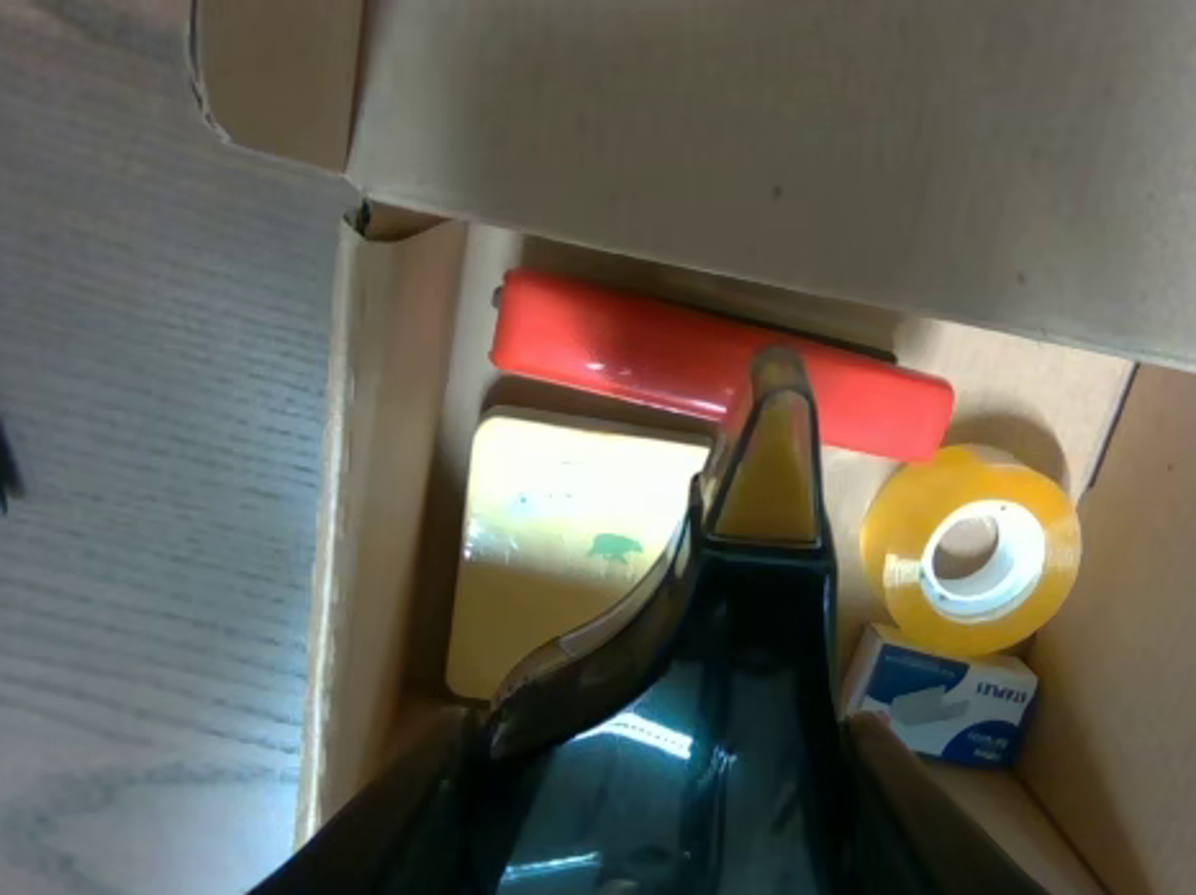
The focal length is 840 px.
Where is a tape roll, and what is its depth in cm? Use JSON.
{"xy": [971, 614], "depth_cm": 22.8}
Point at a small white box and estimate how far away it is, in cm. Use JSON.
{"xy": [948, 701], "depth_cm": 23.7}
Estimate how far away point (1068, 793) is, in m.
0.22
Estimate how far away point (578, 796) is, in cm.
7.9
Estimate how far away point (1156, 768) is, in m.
0.20
